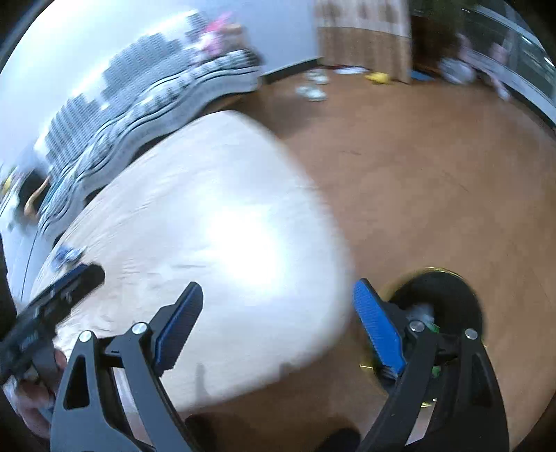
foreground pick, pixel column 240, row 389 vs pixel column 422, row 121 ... Pixel column 240, row 389
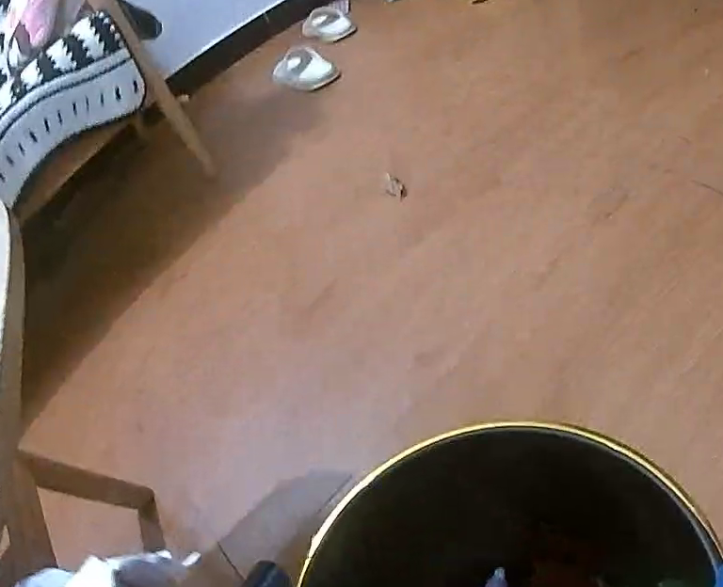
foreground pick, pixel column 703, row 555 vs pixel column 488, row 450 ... Pixel column 703, row 555
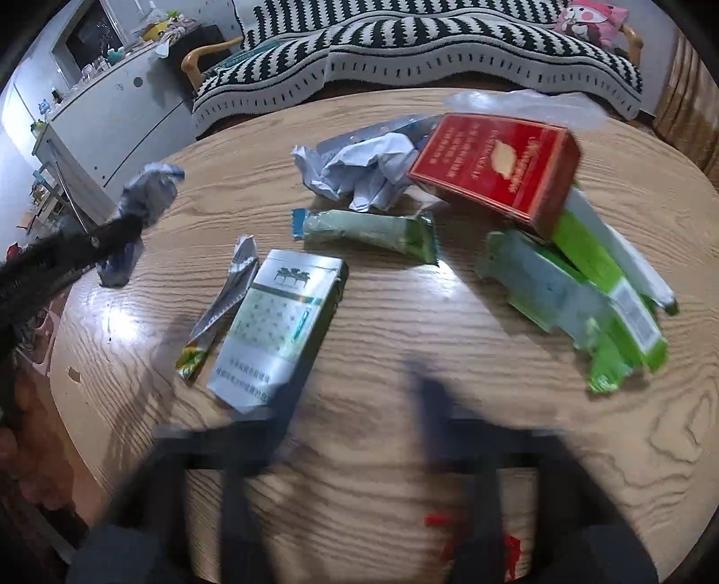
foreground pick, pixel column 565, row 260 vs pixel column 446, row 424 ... Pixel column 446, row 424
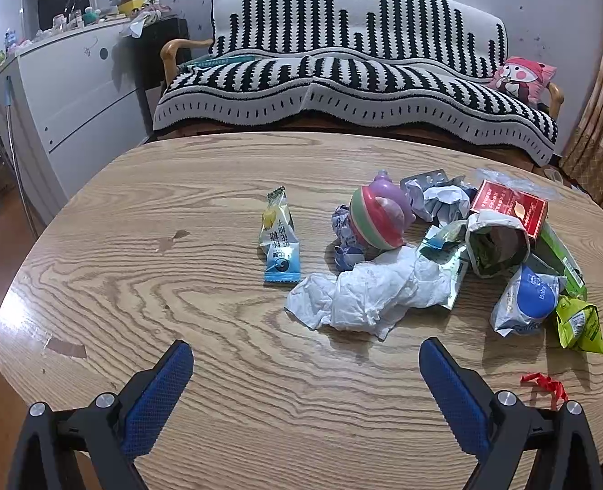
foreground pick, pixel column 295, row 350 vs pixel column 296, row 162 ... Pixel column 295, row 350
